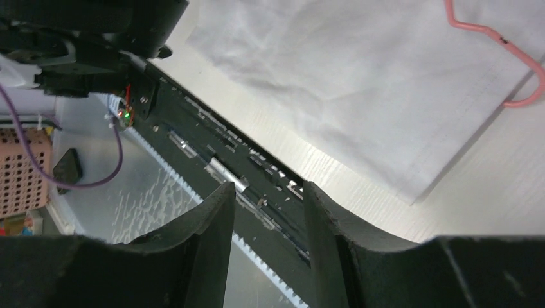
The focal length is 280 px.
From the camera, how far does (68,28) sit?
147 mm

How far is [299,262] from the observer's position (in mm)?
317

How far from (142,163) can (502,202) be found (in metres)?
0.495

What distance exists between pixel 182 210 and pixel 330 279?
396 mm

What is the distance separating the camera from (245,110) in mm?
346

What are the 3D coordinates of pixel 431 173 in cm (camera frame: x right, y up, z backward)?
(13.5, -1.6, -23.2)

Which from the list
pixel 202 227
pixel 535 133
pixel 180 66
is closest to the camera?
pixel 202 227

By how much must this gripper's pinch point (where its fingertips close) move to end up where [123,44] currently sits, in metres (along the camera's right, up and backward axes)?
(-0.092, 0.087, -0.025)

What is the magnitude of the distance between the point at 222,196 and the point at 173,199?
36.3cm

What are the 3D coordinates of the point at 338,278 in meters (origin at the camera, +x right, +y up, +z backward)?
(0.016, -0.030, -0.066)

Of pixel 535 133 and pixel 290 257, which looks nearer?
pixel 535 133

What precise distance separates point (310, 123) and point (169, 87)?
0.252 m

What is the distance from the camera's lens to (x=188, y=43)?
396mm

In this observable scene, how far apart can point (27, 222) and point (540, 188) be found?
4930mm

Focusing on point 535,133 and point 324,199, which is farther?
point 535,133

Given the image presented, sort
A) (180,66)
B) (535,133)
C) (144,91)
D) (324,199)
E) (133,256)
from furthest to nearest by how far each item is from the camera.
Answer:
(144,91) → (180,66) → (535,133) → (324,199) → (133,256)

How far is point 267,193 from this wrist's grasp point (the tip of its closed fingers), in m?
0.190

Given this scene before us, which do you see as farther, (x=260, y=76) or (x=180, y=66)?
(x=180, y=66)

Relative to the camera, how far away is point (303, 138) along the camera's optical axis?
0.981 feet

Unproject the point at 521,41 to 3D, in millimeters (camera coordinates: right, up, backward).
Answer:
(175, 80, -193)

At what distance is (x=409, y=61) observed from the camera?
234 mm

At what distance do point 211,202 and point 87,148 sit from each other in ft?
2.126

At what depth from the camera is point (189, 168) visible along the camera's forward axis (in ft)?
1.363

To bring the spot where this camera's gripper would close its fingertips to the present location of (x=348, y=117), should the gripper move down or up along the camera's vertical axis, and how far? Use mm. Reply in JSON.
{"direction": "up", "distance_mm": 54}

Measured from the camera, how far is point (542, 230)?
0.196 metres

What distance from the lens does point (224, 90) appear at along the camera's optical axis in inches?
14.34

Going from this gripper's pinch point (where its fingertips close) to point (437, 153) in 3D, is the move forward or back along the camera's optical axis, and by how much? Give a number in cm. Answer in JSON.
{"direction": "forward", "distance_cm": 7.9}
